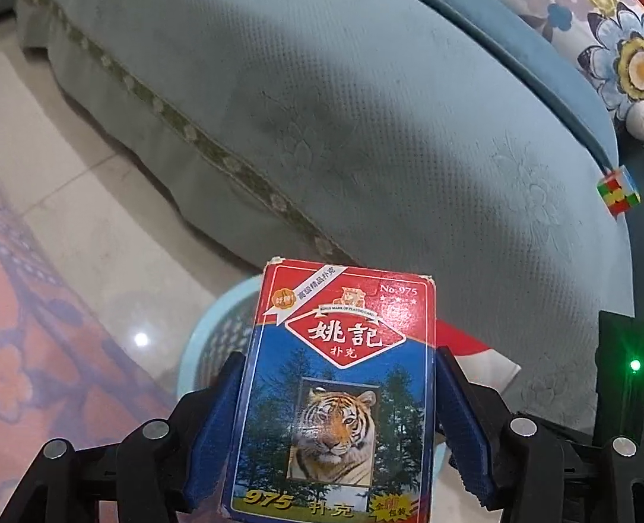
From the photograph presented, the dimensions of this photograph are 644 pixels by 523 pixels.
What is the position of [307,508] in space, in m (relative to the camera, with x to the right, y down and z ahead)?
(-0.005, 0.065, 0.081)

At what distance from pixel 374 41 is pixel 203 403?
39.8cm

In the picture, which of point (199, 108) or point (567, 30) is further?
point (567, 30)

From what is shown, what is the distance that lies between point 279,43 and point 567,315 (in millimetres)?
429

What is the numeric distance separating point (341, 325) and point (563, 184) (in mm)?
415

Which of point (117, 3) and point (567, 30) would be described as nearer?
point (117, 3)

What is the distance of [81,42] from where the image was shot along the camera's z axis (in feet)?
1.567

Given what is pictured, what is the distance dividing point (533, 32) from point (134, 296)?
869 mm

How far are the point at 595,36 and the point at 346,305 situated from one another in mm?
860

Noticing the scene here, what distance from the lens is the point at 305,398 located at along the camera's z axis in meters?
0.100

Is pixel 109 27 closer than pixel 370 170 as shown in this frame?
No

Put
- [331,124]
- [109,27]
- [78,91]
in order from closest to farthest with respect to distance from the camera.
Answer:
[331,124]
[109,27]
[78,91]

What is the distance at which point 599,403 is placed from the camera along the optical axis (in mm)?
124

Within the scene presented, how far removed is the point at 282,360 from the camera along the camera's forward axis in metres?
0.107

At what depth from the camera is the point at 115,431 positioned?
0.109 m

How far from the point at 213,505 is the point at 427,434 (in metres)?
0.085

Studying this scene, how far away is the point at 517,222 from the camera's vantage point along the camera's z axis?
0.326m

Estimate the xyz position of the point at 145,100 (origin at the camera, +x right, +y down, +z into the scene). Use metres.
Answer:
(-0.276, -0.248, 0.479)

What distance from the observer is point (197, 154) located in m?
0.485

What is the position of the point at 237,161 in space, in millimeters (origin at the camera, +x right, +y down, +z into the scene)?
(-112, -132, 462)

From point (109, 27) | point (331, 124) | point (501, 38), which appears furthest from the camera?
point (501, 38)

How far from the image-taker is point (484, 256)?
1.171 feet

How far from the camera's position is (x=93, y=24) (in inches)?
17.12
